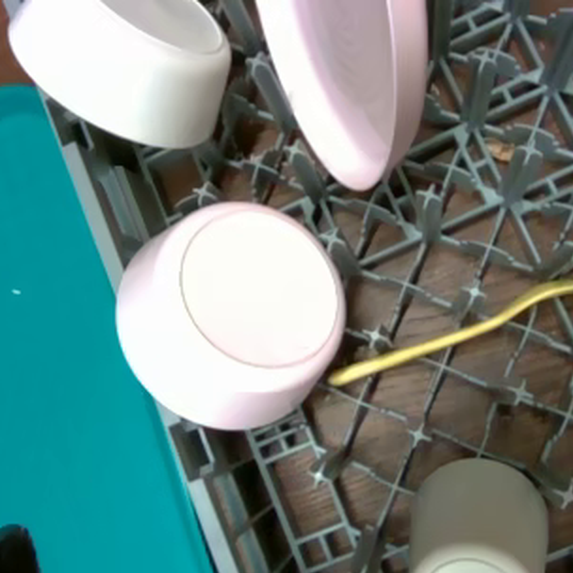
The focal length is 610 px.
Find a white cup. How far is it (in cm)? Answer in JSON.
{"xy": [127, 57], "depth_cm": 29.9}
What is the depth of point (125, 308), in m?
0.294
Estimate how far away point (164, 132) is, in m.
0.326
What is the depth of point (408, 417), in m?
0.378
